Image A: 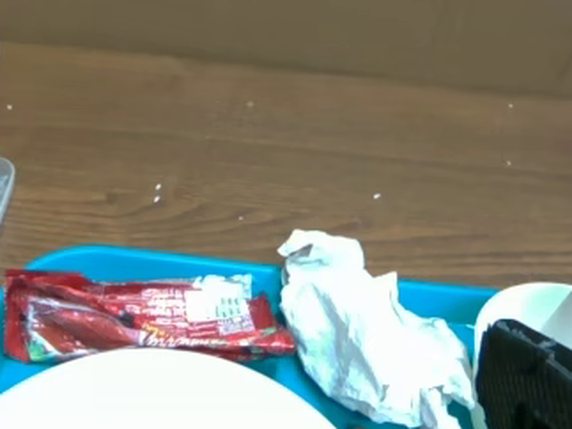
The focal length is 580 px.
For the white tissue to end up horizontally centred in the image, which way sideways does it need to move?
left
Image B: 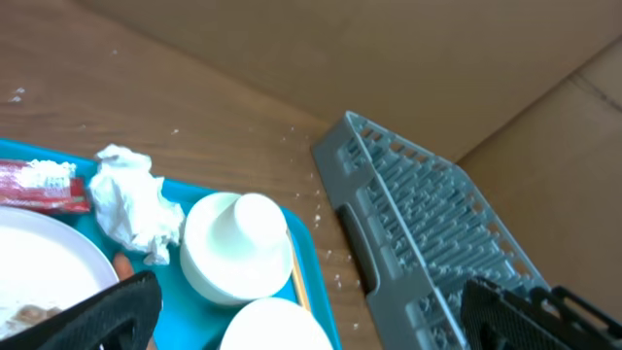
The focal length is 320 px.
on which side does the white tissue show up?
left
